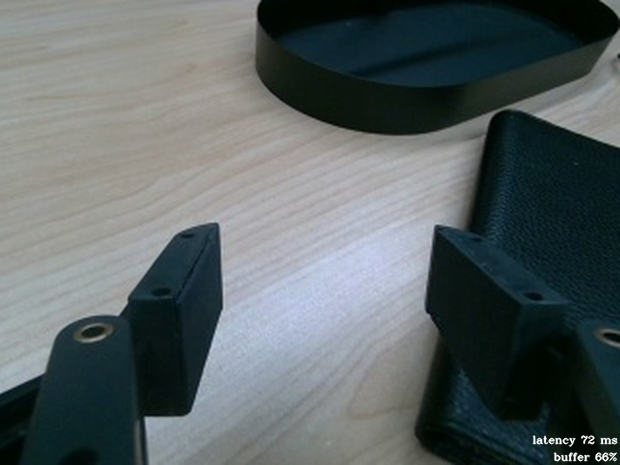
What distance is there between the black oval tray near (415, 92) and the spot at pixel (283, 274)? 12.5 cm
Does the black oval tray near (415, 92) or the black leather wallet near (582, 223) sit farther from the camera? the black oval tray
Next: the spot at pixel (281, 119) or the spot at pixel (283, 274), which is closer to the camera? the spot at pixel (283, 274)
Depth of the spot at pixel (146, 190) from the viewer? 18.6 cm
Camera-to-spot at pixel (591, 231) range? 18.0 cm
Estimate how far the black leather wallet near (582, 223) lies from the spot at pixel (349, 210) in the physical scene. 9.7 cm
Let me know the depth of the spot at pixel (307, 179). 20.6 cm
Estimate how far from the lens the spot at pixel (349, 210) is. 19.6 cm
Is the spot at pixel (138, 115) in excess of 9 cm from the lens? yes
